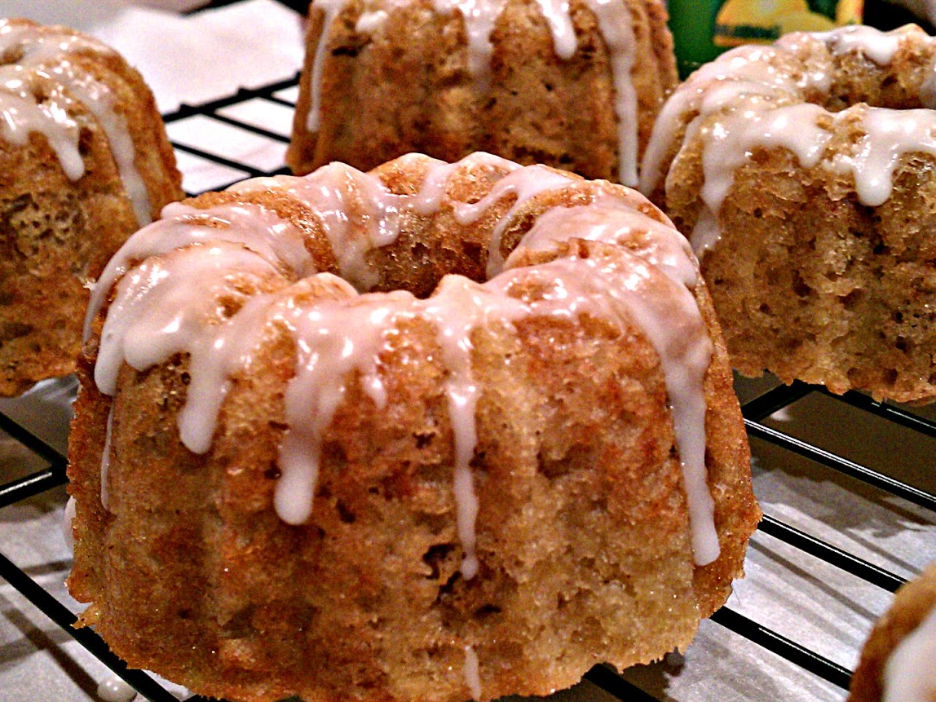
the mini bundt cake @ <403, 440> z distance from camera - 26 cm
